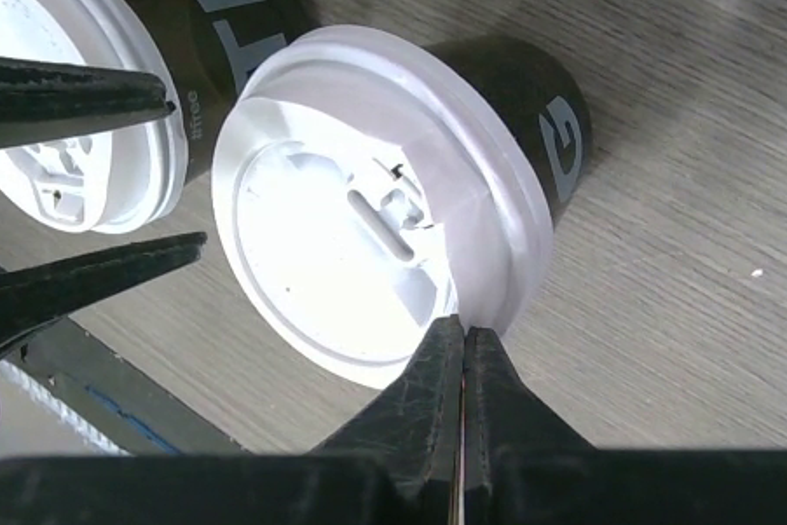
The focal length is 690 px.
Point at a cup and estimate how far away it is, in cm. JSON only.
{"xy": [396, 178], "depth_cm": 13.3}
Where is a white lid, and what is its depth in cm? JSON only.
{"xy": [28, 0], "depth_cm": 17.8}
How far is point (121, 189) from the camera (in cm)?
19.6
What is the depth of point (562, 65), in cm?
22.5
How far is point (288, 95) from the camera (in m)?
0.135
